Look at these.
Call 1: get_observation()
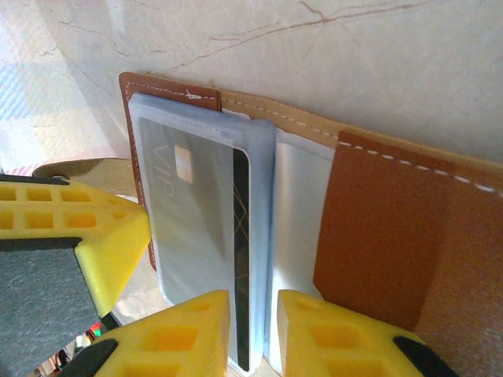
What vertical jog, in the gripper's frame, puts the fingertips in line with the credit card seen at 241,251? 1.5 centimeters up
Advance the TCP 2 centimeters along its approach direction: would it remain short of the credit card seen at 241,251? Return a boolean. False
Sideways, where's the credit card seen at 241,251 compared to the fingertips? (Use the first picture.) 0.3 centimeters to the left
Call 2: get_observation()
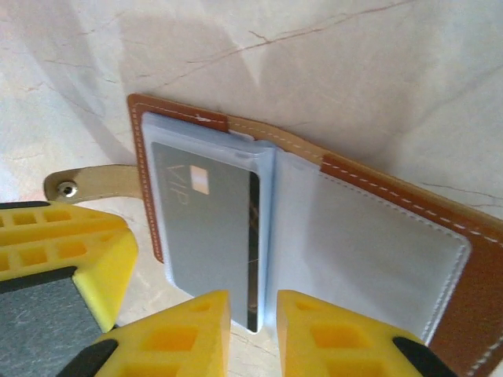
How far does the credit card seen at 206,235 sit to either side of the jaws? 2.0 centimeters to the left
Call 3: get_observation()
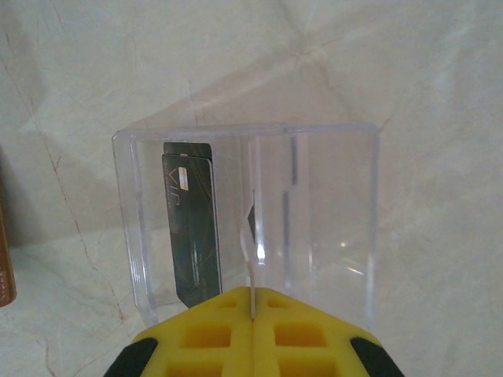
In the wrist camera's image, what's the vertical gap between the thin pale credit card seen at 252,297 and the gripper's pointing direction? 1.1 centimeters up
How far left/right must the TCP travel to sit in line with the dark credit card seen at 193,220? 2.8 centimeters to the left
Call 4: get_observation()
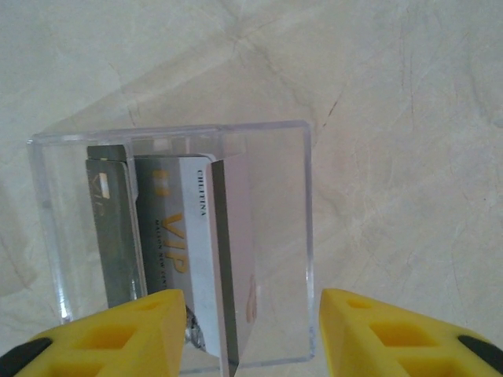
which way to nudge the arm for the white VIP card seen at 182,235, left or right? Left
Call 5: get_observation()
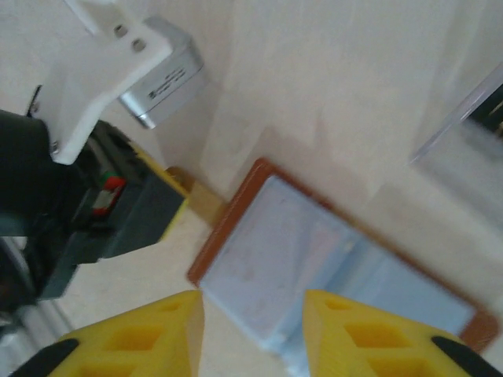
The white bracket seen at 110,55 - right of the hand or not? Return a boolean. False
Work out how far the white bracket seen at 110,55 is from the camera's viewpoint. 12.7 centimeters
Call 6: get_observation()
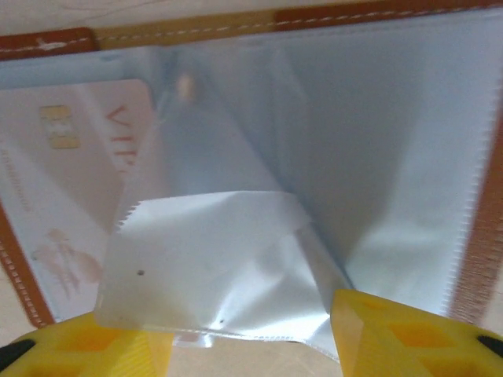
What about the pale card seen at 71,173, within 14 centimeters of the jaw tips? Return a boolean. True
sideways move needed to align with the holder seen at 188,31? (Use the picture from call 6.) 1.6 centimeters to the left
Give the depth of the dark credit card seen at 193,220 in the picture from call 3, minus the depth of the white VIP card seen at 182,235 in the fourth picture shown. 2.6 centimeters
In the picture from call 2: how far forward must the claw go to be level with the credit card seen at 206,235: 4.5 centimeters
